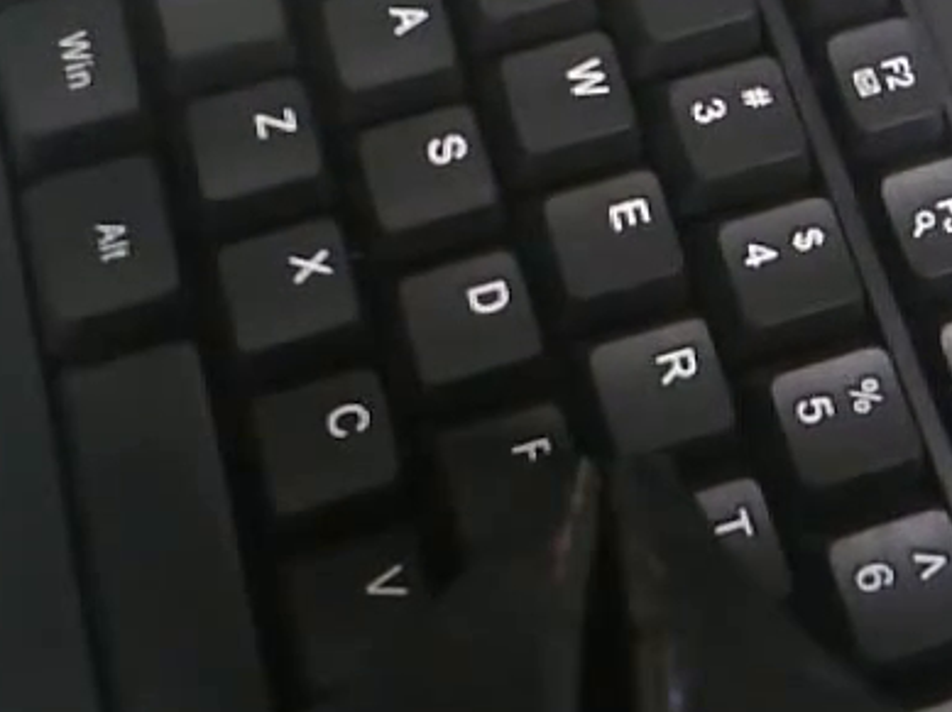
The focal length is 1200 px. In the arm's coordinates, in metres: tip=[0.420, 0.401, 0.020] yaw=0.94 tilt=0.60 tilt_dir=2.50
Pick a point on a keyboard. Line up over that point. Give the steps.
Keyboard: at (152, 512)
Spot straight below the gripper: (599, 602)
Gap right in the image ≈ -0.050 m
Gap up in the image ≈ 0.009 m
Image right, in the arm's axes = (cos(yaw), sin(yaw)) = (cos(0.94), sin(0.94)) = (0.590, 0.808)
Image up, in the arm's axes = (-sin(yaw), cos(yaw)) = (-0.808, 0.590)
Move = gap right × image right + gap up × image up = -0.050 × (0.590, 0.808) + 0.009 × (-0.808, 0.590) = (-0.037, -0.035) m
Target = tip + move = (0.420, 0.401) + (-0.037, -0.035) = (0.383, 0.366) m
Distance to move = √((-0.037)² + (-0.035)²) = 0.051 m
Already lined up (within 0.02 m)? 0.051 ≥ 0.02, so no
